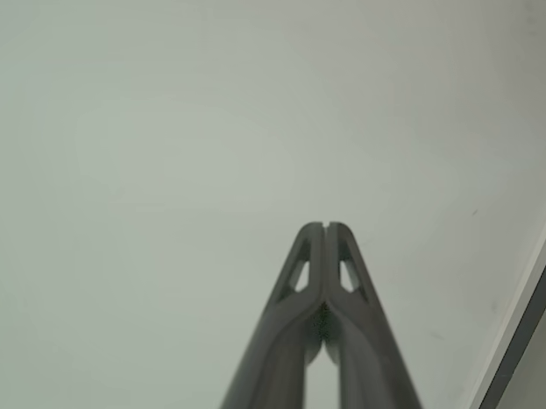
is the point at x=492, y=363 more distant from the lens than the point at x=168, y=74 -> yep
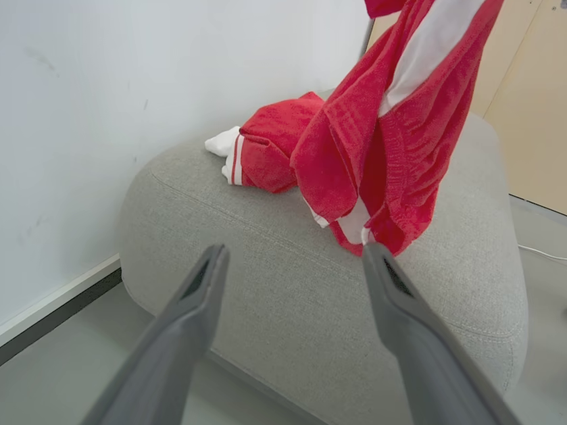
is the seat near x=327, y=307 more distant from the lens than the lifted clothing near x=395, y=117 -> yep
